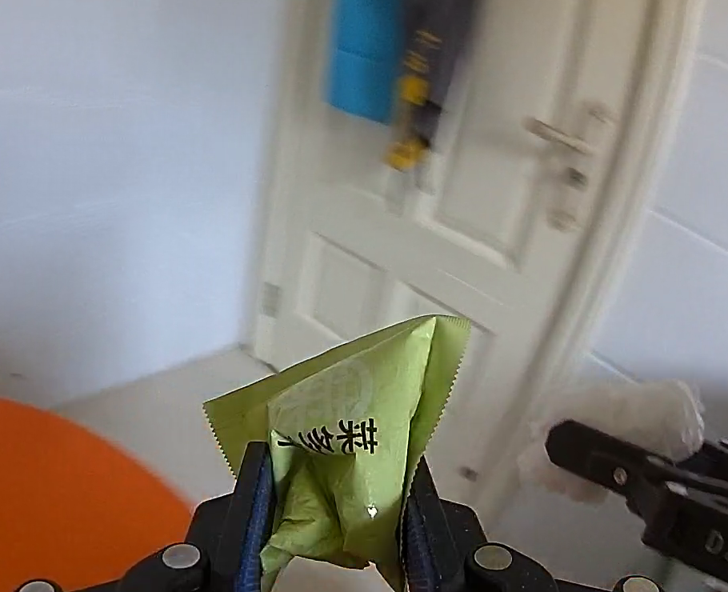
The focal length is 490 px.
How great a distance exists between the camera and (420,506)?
8.2cm

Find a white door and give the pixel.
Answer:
(458, 176)

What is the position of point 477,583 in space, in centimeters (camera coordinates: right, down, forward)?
(1.7, 4.2, 6.2)

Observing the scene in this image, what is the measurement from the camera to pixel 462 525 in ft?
0.249

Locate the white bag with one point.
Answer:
[635, 417]

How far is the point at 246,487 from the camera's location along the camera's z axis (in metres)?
0.081

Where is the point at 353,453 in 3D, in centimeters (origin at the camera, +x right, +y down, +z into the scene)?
(-0.2, 2.8, 8.5)

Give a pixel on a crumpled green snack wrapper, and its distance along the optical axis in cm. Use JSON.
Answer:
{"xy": [354, 458], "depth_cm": 8.5}

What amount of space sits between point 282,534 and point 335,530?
0.010 metres

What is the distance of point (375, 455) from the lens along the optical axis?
0.281 feet

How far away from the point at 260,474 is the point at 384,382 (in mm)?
28

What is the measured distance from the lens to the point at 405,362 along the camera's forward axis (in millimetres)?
92

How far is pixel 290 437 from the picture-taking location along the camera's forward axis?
0.295 feet

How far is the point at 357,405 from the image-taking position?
0.288 ft

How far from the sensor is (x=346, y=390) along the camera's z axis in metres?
0.089
